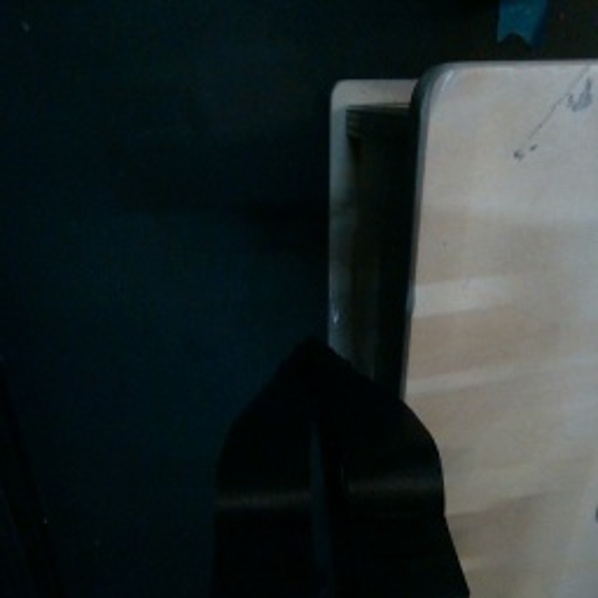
between the surface at (71,547) and the surface at (89,24) which is further from camera
=> the surface at (71,547)
Depth reading at the surface at (10,456)?
=> about 21.5 cm
Please compute the straight-line distance between the surface at (10,456) and the surface at (15,484).
=> about 1.4 cm
How much distance separates the camera from the surface at (209,64)?
=> about 17.6 cm
How far away does the surface at (346,59) sit from the point where this was shot?
=> about 18.2 cm
